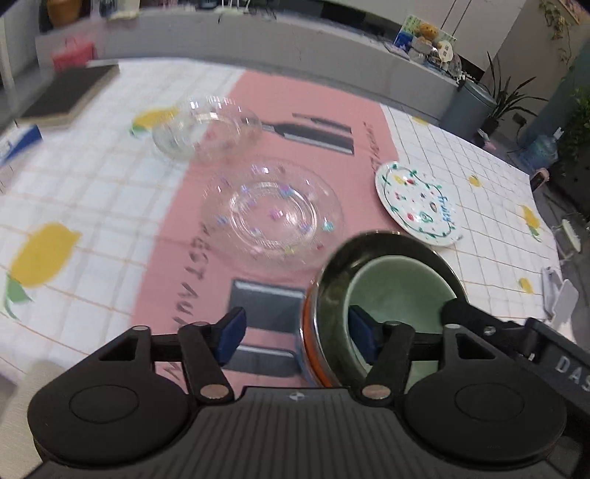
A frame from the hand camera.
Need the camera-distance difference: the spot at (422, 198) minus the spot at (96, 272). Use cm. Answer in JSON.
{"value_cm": 15.3}
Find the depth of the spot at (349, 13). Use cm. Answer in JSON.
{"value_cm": 123.4}
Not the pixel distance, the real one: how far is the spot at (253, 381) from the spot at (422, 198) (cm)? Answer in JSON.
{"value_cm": 31.8}
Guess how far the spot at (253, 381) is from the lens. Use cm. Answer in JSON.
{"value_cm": 19.7}
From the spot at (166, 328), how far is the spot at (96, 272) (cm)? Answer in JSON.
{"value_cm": 8.9}
